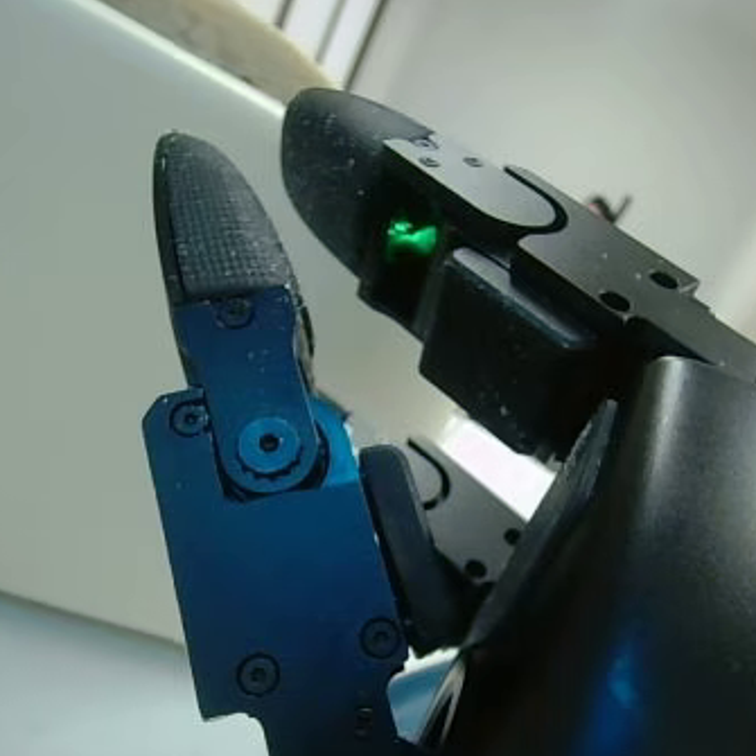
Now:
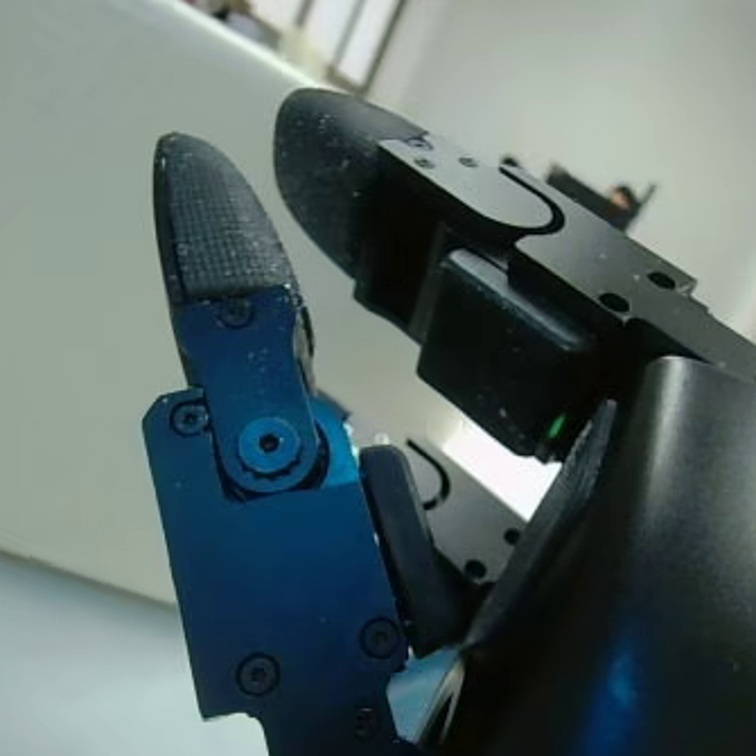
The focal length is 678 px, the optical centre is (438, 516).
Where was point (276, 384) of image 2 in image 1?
on the gripper
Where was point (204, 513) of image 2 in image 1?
on the gripper
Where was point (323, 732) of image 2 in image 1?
on the gripper
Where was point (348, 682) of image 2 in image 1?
on the gripper
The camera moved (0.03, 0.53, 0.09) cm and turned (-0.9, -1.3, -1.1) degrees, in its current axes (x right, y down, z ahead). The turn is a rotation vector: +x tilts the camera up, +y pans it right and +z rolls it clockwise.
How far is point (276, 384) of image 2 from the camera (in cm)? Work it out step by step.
In image 1: it moves with the camera, so can't triangulate
Depth ≈ 7.5 cm
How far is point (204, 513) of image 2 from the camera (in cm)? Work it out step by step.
In image 1: it moves with the camera, so can't triangulate
Depth ≈ 7.2 cm
